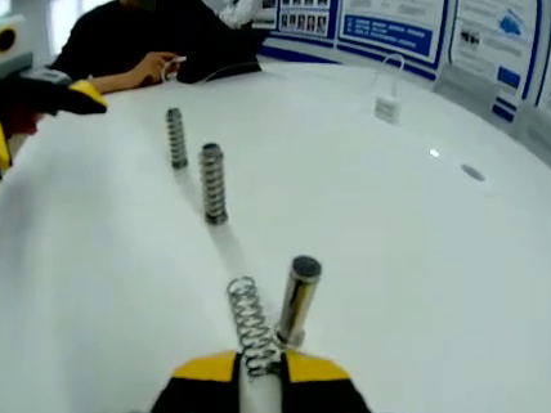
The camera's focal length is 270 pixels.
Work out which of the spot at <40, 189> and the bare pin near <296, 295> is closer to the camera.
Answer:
The bare pin near <296, 295>
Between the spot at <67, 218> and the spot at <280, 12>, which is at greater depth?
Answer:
The spot at <280, 12>
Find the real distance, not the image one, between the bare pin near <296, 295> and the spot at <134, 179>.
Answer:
8 inches
